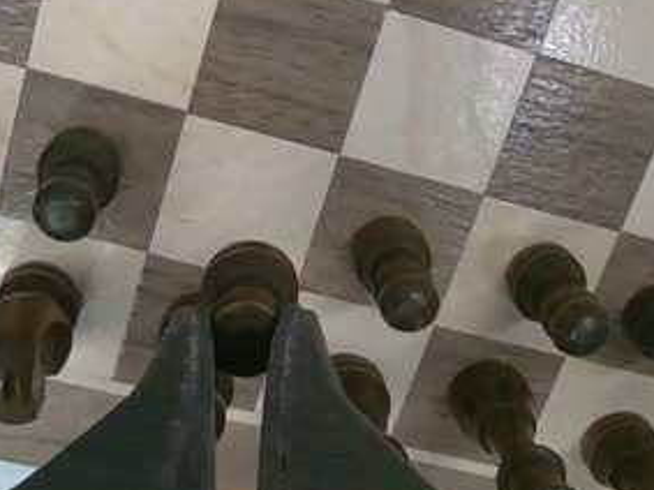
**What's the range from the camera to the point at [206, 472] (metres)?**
About 0.086 m.

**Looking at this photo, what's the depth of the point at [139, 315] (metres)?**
0.203 m, roughly.

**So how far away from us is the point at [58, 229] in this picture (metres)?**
That's 0.167 m.

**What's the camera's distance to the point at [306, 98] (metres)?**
About 0.190 m.

